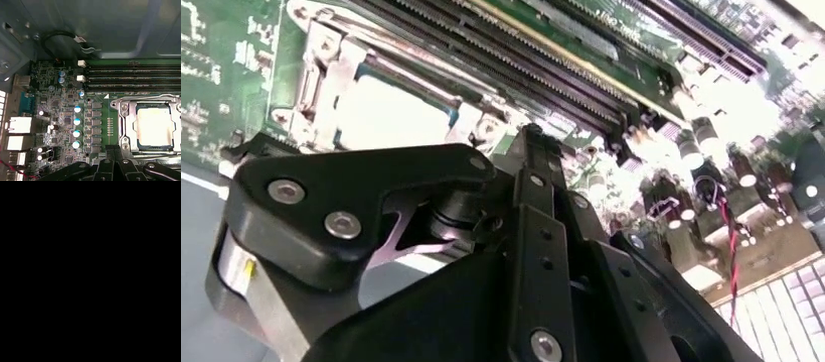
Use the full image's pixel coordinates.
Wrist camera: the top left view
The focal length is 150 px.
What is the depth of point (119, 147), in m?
0.146
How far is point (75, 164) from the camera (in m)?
0.105
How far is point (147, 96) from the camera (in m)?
0.191
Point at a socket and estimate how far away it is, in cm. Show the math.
Position in the image: (153, 126)
Endpoints: (152, 96), (155, 156)
Span in pixels = √((155 − 152)² + (156 − 96)²) = 60 px
Physical span ≈ 7.1 cm
Distance = focal length × physical span / span in pixels = 150 × 7.1 / 60 = 17.8 cm
